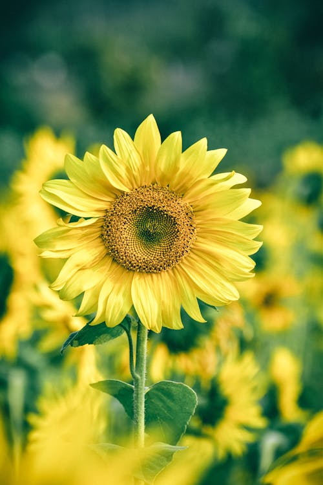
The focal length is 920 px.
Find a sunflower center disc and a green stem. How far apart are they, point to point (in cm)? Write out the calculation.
Sunflower center disc: at (148, 229), depth ≈ 78.9 cm
Green stem: at (140, 386), depth ≈ 71.0 cm
Difference in the image plane ≈ 12.2 cm
Depth difference = 78.9 − 71.0 = 7.9 cm
Distance = √(difference in the image plane² + depth difference²) = √(12.2² + 7.9²) = 14.5 cm
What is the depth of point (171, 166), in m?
0.739
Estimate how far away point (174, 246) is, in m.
0.774
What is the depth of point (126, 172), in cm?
74.7
